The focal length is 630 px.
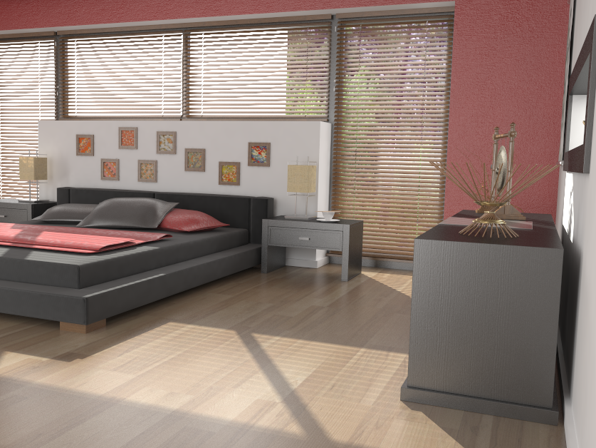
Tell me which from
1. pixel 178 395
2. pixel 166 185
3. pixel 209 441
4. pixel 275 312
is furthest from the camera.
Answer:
pixel 166 185

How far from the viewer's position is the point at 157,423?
208 cm

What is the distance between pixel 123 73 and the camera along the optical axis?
6.03 m

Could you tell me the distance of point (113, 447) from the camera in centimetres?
190

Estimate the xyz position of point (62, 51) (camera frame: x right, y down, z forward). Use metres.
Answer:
(-2.37, -1.74, 6.31)

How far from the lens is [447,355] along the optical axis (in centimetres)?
231

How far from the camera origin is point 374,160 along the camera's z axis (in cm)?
526

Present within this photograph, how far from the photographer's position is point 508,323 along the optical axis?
222cm

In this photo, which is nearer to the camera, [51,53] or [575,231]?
[575,231]

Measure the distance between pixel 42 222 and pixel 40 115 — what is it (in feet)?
5.82

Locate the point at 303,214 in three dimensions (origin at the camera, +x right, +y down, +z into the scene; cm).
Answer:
(5, -8, 523)

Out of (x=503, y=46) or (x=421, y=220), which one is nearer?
(x=503, y=46)

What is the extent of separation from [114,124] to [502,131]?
3389 millimetres

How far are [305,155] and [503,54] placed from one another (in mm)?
1677

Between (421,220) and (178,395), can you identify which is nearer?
(178,395)

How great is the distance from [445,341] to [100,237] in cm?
248

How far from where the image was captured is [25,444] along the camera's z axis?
74.7 inches

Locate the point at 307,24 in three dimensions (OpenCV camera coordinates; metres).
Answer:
(0.08, -1.70, 5.41)

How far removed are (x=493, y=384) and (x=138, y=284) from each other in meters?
1.99

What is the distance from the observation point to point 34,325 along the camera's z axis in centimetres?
321

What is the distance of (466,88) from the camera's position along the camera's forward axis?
189 inches

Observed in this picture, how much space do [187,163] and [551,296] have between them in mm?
3932

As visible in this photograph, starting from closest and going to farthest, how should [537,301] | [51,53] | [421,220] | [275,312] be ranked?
[537,301]
[275,312]
[421,220]
[51,53]
